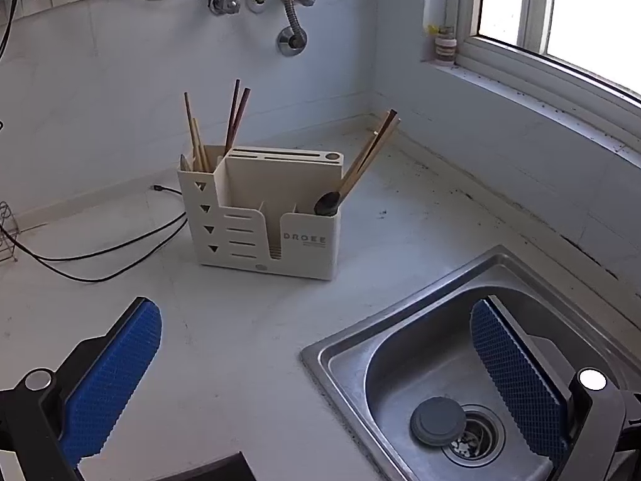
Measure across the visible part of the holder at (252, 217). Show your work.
True size ≈ 17.7 cm
Edge pixels: (255, 270), (261, 148)
Apparent size = √((261 − 255)² + (270 − 148)²) = 122 px
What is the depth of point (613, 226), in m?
0.464
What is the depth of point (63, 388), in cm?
6.5
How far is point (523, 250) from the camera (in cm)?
59.1
